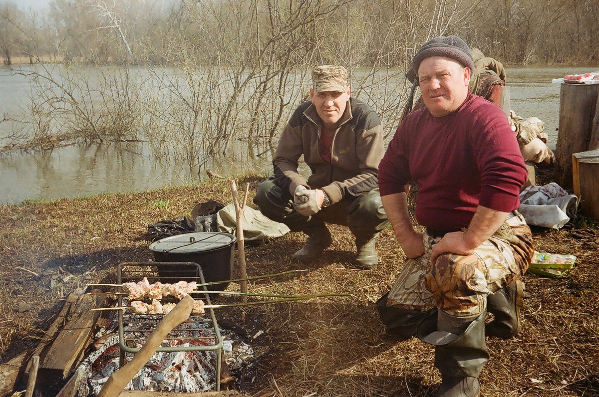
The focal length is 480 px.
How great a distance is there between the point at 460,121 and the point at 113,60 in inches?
445

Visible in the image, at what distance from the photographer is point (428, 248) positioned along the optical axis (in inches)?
107

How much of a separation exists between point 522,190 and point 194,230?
3.41 meters

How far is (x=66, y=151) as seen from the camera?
12.7 m

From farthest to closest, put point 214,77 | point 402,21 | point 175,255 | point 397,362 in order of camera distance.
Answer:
point 214,77
point 402,21
point 175,255
point 397,362

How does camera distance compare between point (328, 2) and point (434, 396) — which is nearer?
point (434, 396)

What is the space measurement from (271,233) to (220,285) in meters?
1.43

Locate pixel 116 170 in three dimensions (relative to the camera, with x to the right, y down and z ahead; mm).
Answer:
(-4251, -655, 11062)

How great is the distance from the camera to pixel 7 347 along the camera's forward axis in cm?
294

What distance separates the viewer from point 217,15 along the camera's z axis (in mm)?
8750

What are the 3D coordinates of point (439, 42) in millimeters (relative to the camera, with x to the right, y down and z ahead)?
(726, -815, 2479)

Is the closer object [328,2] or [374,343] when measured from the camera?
[374,343]

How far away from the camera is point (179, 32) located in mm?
9312

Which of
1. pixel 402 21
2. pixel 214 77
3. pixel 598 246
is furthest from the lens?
pixel 214 77

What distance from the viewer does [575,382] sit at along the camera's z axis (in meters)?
2.52

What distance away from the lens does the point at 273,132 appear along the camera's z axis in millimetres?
9367

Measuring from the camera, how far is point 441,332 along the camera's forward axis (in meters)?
2.29

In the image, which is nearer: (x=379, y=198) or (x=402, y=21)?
(x=379, y=198)

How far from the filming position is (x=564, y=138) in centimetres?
574

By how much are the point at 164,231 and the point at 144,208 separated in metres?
1.42

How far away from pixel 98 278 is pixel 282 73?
558cm

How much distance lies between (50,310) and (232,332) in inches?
53.6

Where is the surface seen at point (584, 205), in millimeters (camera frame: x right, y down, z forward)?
(2827, 67, 4727)
